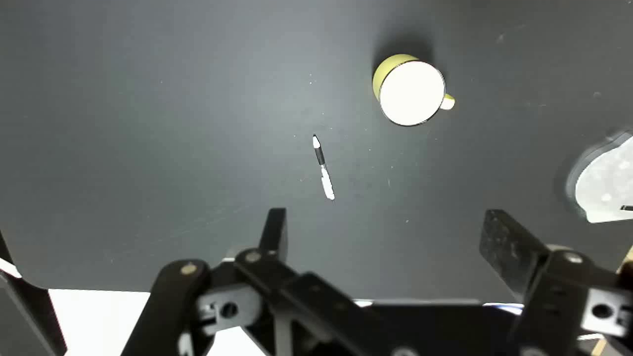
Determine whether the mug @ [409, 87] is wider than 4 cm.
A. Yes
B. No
A
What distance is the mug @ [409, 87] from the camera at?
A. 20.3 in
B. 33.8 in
A
